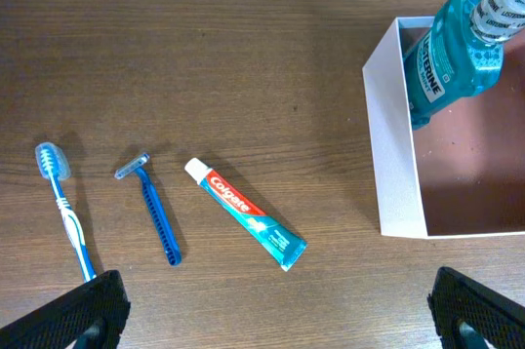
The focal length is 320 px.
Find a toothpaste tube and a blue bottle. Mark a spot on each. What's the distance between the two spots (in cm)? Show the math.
Toothpaste tube: at (279, 241), depth: about 31.5 cm
Blue bottle: at (453, 61), depth: about 23.7 cm
Gap across the image: about 20.1 cm
Depth gap = 31.5 - 23.7 = 7.8 cm
Distance = sqrt(gap across the image^2 + depth gap^2) = sqrt(20.1^2 + 7.8^2) = 21.6 cm
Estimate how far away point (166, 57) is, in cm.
35.1
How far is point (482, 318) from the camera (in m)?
0.072
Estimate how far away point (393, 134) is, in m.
0.286
